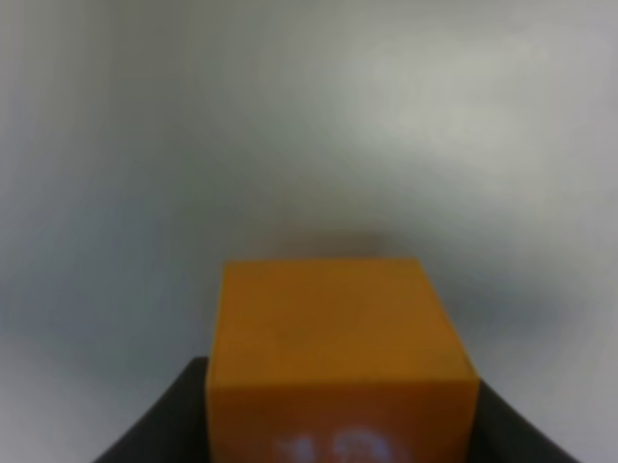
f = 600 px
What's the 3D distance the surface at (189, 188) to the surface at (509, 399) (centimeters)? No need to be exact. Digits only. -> 13
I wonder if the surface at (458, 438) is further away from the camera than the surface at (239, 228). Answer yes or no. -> No
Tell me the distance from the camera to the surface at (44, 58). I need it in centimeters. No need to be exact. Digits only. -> 18
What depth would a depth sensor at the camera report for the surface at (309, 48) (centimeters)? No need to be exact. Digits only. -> 17
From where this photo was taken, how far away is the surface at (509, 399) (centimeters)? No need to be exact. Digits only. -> 20
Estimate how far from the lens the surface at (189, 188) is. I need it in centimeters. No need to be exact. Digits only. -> 19
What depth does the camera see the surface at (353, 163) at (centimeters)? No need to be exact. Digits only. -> 18
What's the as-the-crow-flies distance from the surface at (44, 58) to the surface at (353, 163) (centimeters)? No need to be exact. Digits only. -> 10
